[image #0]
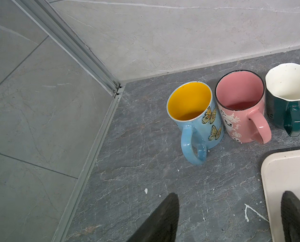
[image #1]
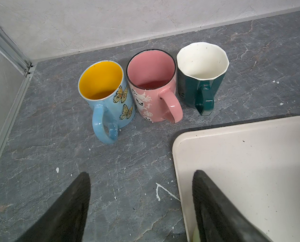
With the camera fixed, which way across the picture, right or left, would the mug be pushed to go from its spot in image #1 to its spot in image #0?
right
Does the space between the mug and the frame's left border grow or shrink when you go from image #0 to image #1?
shrink
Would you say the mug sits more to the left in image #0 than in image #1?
no
